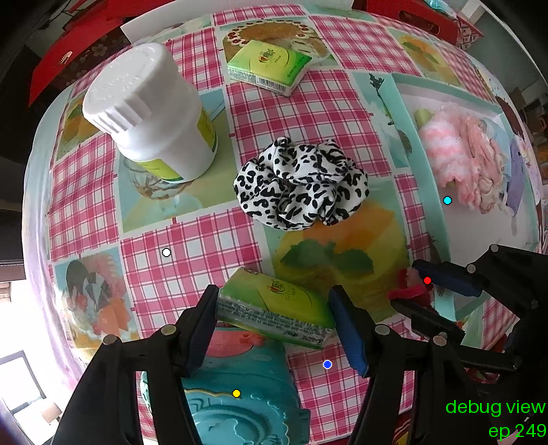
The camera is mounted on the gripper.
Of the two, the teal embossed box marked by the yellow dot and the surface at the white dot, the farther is the surface at the white dot.
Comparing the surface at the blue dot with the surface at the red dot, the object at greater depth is the surface at the blue dot.
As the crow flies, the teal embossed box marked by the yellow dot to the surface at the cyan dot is twenty-two centimetres.
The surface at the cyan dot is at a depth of fifteen centimetres.
